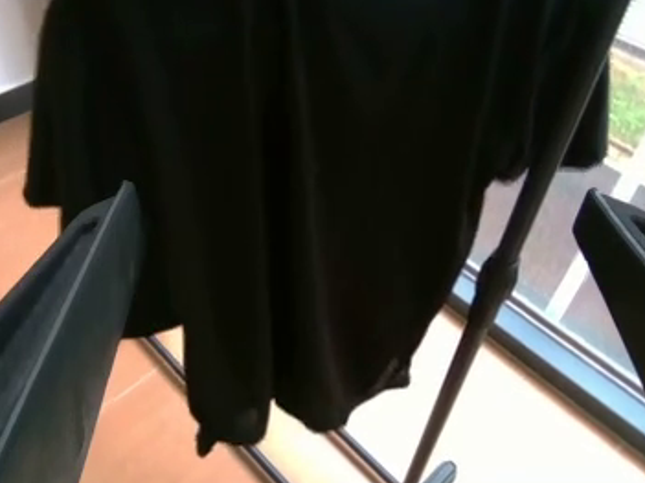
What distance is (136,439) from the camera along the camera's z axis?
1.193m

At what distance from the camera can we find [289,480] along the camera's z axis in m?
1.157

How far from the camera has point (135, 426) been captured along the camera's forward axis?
47.65 inches

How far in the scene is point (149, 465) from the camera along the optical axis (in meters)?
1.163

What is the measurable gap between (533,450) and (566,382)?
0.175 m

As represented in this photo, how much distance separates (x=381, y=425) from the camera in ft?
4.067

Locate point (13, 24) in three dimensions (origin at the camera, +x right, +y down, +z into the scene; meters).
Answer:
(-0.927, -0.651, 1.750)

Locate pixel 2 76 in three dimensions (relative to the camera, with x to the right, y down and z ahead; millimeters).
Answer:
(-988, -511, 1803)

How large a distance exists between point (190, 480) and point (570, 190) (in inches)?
38.42

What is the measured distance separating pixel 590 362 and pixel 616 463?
0.217 meters

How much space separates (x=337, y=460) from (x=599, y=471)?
21.05 inches

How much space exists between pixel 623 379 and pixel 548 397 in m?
0.166

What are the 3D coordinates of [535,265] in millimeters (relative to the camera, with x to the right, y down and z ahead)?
(506, 57, 1412)

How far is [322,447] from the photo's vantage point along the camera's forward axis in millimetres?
1208

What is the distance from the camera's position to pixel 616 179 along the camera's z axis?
1165 mm

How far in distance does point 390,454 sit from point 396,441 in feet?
0.098

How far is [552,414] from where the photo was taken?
1276 mm

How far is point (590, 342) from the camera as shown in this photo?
53.08 inches
